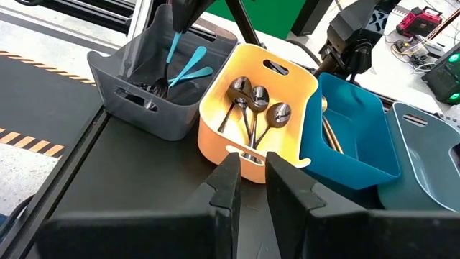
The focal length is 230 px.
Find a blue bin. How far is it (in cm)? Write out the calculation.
Location: (363, 168)
Edges: (306, 117), (395, 153)
Size in pixels = √((395 − 306)² + (153 − 117)²) = 96 px
Real size ≈ 14.0 cm
Distance from the camera = focal length × real size / size in pixels = 230 × 14.0 / 96 = 33.5 cm
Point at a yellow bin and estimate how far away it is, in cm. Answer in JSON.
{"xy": [291, 88], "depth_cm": 40.4}
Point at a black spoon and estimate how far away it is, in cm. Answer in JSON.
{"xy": [278, 112], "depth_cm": 38.8}
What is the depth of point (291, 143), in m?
0.346
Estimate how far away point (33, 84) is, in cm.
118.6
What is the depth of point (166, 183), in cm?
28.4
